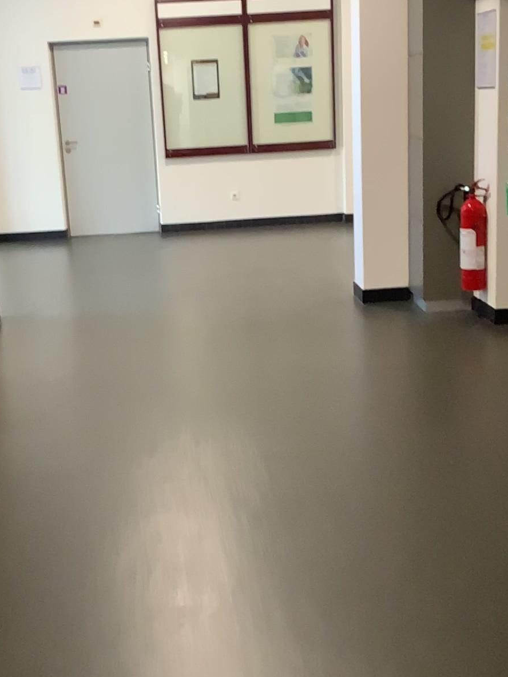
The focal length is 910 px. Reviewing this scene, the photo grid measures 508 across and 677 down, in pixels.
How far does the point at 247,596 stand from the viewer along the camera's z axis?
2.67 meters

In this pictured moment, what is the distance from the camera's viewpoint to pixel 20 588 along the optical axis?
2.75 meters

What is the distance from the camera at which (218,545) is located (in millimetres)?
2968

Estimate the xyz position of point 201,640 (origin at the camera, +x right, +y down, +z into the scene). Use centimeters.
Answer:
(-14, 80, 248)

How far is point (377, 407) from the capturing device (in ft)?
13.7

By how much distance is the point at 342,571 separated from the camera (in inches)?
110

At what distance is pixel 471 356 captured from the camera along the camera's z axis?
4926 mm

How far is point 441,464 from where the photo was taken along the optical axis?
354cm

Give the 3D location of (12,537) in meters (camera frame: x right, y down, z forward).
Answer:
(-0.81, 0.66, 3.06)

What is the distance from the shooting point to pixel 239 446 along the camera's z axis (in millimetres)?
3778

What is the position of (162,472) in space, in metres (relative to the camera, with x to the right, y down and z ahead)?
(-0.35, 0.52, 3.54)

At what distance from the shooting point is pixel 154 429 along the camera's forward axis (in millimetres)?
3994
